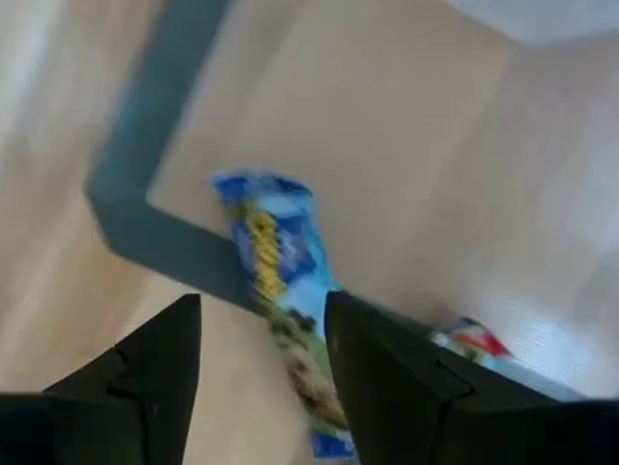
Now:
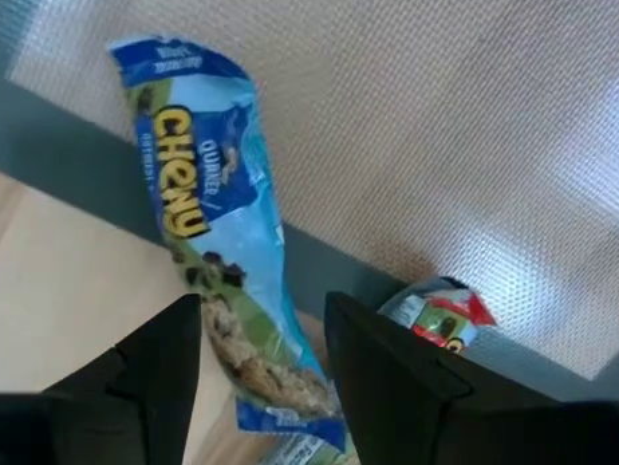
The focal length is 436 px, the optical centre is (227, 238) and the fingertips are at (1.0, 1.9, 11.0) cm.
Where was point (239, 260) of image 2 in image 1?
[311, 313]
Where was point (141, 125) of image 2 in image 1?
[237, 226]
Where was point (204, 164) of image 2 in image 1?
[286, 249]
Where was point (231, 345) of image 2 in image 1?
[309, 379]
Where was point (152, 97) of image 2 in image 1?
[244, 209]
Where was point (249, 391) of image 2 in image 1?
[324, 420]
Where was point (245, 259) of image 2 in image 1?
[315, 311]
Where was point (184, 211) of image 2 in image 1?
[269, 277]
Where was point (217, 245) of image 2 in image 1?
[294, 303]
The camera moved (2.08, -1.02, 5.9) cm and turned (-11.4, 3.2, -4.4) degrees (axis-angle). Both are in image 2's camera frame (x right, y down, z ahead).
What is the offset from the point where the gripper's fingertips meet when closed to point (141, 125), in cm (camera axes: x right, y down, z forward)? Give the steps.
Match in image 1: (237, 226)
Lens distortion: small
Corrected for the turn = (237, 226) rotated by (11.4, -3.2, 4.4) degrees = (217, 137)
Shift in x = 217 - 141 = 76 px
Pixels from centre = 217 - 227 = -10 px
Depth = (focal length * move right - pixels from centre * move ahead) / shift = (436 * 2.08 - (-10) * 5.9) / 76 = (906.88 - (-59)) / 76 = 965.88 / 76 = 12.7 cm
Right of the camera = (x - centre x) * depth / focal length = (141 - 227) * 12.7 / 436 = -2.5 cm
Down from the camera = (y - centre y) * depth / focal length = (125 - 238) * 12.7 / 436 = -3.3 cm
Offset = (right, down, depth) - fingertips = (-2.5, -3.3, 12.7) - (1.0, 1.9, 11.0) = (-3.5, -5.2, 1.7) cm
Between the fingers? no
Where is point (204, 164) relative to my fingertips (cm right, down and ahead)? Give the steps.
Match in image 1: (286, 249)
Lens distortion: small
Corrected for the turn = (286, 249) rotated by (11.4, -3.2, 4.4) degrees = (264, 165)
Shift in x = 264 - 204 = 60 px
Pixels from centre = 264 - 227 = 37 px
Depth = (focal length * move right - pixels from centre * move ahead) / shift = (436 * 2.08 - 37 * 5.9) / 60 = (906.88 - 218.3) / 60 = 688.58 / 60 = 11.5 cm
Right of the camera = (x - centre x) * depth / focal length = (204 - 227) * 11.5 / 436 = -0.6 cm
Down from the camera = (y - centre y) * depth / focal length = (164 - 238) * 11.5 / 436 = -2.0 cm
Offset = (right, down, depth) - fingertips = (-0.6, -2.0, 11.5) - (1.0, 1.9, 11.0) = (-1.6, -3.9, 0.5) cm
Between the fingers? no
